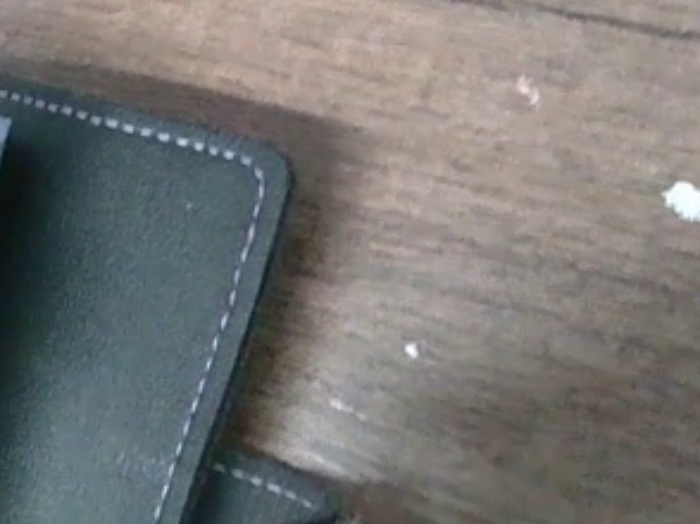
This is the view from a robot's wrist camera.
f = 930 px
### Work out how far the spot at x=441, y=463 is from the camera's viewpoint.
121 mm

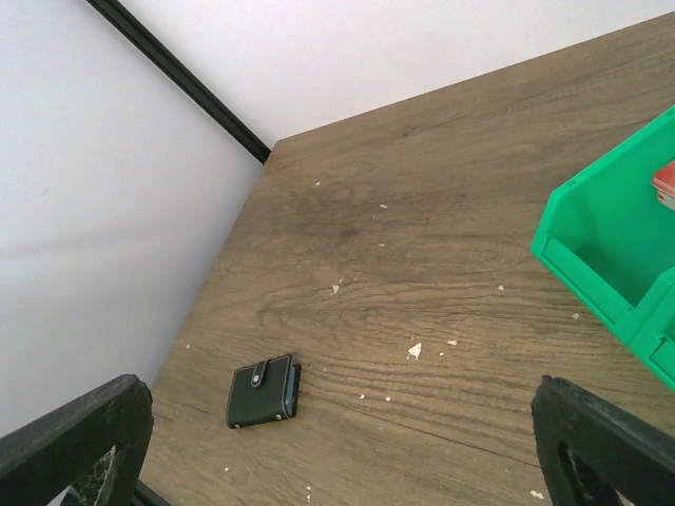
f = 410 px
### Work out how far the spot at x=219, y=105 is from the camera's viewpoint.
897 mm

